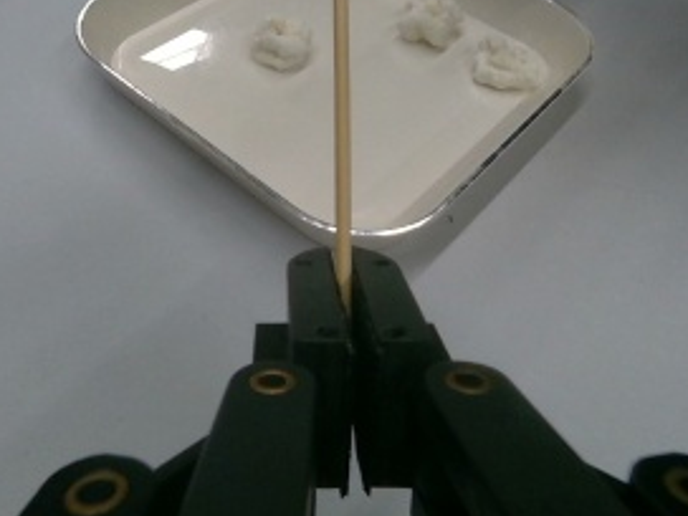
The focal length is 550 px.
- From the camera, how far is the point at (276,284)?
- 15.7 centimeters.
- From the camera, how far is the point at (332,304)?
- 8.5 centimeters.
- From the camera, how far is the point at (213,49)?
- 21.0 centimeters.
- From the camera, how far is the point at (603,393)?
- 15.3 centimeters.
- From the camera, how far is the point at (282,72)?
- 20.7 centimeters.
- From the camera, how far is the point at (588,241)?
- 18.3 centimeters.
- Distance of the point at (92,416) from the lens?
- 12.8 centimeters.
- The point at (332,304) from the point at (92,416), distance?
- 8.1 centimeters.
